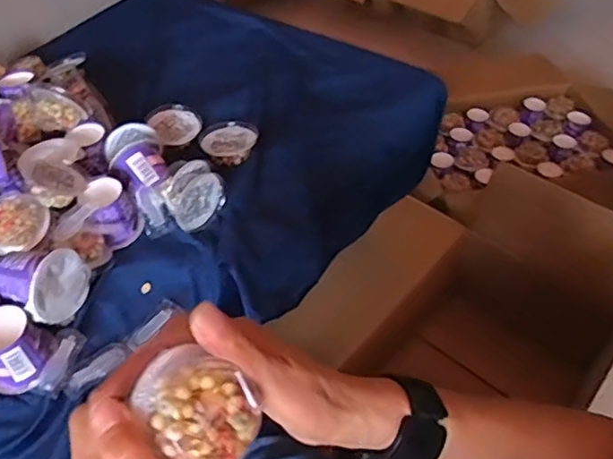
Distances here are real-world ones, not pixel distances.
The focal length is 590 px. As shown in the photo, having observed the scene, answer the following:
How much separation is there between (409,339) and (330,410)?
810 mm

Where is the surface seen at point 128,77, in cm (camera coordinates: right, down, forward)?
(-25.8, -22.1, 82.9)

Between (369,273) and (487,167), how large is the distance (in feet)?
1.117

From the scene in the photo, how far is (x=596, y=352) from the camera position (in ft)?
3.336

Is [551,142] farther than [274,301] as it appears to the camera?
Yes

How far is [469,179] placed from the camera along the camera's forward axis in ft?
3.824

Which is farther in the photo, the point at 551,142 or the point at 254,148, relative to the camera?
the point at 551,142

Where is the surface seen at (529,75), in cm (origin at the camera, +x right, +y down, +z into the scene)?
(55.5, -38.8, 150.2)

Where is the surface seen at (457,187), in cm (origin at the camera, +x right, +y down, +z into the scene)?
(29.2, -8.4, 117.1)

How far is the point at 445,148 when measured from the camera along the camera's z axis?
1245 mm

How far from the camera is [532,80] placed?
59.25 inches

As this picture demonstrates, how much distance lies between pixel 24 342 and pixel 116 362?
0.276ft

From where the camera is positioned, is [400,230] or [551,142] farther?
[551,142]

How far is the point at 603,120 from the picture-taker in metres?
1.301

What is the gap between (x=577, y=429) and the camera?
401mm

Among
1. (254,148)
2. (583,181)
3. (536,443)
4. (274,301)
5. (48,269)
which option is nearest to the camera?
(536,443)

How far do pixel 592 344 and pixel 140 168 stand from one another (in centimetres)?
78.6

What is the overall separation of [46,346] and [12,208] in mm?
147

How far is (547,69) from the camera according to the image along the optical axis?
1.471m

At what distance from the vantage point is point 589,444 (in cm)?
39.5

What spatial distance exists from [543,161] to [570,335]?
36.4 centimetres

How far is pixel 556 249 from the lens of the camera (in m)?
0.985

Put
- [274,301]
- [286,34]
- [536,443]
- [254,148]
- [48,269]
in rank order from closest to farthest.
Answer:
[536,443] < [48,269] < [274,301] < [254,148] < [286,34]
